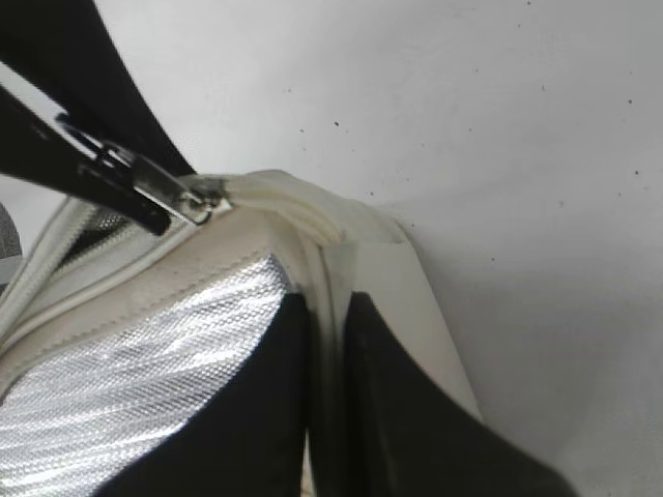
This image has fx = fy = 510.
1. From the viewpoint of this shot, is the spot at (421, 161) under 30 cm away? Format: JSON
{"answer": true}
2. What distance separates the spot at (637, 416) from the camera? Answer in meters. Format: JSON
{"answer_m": 0.205}
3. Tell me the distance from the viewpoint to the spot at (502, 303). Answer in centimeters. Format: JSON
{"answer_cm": 22.2}
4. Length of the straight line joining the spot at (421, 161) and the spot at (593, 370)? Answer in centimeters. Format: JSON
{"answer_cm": 11.4}
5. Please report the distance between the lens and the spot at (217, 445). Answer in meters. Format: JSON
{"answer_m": 0.065}
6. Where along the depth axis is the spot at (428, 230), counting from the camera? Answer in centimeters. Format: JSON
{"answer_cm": 23.4}
